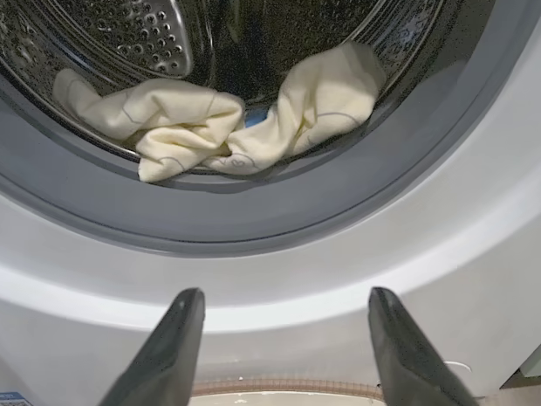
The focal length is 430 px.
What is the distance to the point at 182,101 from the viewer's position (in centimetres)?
31.6

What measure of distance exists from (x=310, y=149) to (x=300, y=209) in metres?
0.060

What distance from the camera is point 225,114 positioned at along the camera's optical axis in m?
0.327

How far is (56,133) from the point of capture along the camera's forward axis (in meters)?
0.303

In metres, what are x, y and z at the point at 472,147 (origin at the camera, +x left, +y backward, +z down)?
(-0.120, -0.252, -0.033)

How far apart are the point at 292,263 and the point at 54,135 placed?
0.619ft

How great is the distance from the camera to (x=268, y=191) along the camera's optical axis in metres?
0.315

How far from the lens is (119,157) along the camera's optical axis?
0.331 metres

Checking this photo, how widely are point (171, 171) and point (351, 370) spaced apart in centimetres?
25.2

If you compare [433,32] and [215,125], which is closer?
[433,32]

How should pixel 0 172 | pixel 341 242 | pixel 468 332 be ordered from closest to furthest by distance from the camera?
1. pixel 0 172
2. pixel 341 242
3. pixel 468 332

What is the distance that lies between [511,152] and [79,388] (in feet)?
1.370

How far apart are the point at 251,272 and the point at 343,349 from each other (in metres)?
0.122

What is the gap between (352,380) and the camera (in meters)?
0.414

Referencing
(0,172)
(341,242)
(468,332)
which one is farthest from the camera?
(468,332)

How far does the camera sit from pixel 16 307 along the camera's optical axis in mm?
304

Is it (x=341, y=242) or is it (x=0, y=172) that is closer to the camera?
(x=0, y=172)

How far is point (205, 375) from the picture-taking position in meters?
0.386

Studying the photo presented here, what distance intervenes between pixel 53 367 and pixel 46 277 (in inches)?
4.52

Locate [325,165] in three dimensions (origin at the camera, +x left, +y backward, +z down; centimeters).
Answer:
(-3.9, -30.9, -2.6)

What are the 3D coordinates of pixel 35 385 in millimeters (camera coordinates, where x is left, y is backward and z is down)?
(223, -395, 173)

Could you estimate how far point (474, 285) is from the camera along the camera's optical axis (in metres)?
0.318
